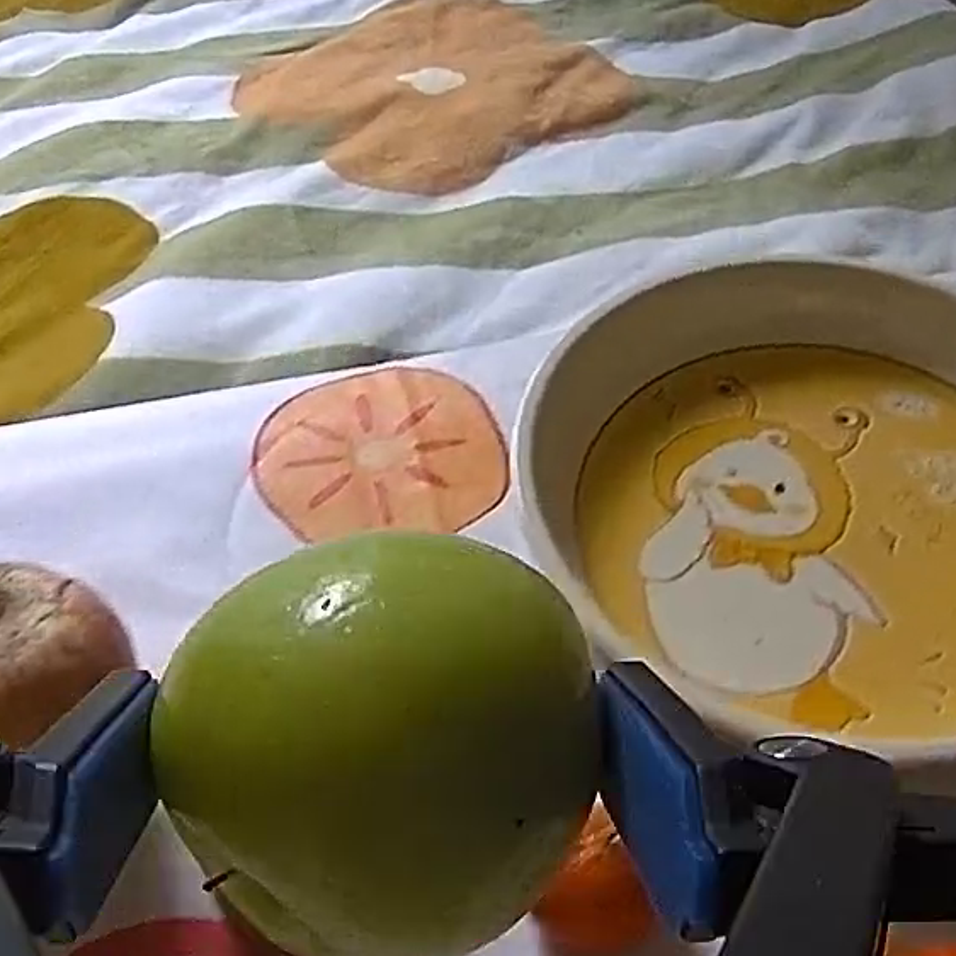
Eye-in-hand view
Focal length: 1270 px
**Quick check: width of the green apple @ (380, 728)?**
4.9 cm

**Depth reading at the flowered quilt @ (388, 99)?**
91.8 cm

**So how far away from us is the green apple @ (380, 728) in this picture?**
12.4 cm

